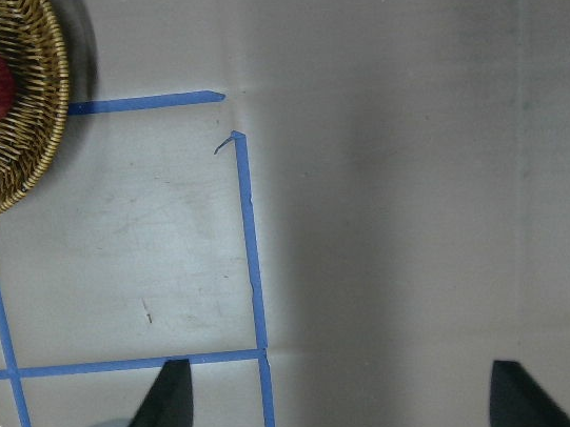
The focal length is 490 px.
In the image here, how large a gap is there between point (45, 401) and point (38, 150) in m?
0.245

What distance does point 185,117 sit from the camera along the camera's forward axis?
1.341 ft

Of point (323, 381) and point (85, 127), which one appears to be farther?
point (323, 381)

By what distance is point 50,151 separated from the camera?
1.237 feet

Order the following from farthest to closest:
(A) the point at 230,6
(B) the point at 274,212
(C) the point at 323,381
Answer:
1. (C) the point at 323,381
2. (B) the point at 274,212
3. (A) the point at 230,6

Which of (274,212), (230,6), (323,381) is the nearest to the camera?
(230,6)

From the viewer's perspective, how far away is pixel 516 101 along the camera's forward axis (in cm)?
40.2

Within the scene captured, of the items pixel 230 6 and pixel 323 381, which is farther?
pixel 323 381

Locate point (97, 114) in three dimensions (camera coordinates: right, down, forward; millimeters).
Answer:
(-154, -82, 409)

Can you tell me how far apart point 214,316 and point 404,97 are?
25.4 cm

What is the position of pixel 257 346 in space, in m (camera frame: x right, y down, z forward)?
(-0.025, 0.123, 0.456)

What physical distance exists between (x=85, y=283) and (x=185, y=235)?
10.2cm

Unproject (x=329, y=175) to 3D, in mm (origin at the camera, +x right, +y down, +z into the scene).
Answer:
(38, -33, 419)

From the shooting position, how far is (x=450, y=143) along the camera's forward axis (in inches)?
16.20

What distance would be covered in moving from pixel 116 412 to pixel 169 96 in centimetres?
30.3

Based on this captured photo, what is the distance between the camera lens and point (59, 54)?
36.8 centimetres

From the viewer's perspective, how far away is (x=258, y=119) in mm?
409

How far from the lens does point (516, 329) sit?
45.2 cm

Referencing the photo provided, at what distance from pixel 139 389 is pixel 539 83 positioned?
0.448 meters

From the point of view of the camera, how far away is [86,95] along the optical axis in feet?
1.331

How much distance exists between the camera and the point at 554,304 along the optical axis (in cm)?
44.6

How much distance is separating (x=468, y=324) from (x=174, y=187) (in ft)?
0.961

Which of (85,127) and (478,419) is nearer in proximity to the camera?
(85,127)
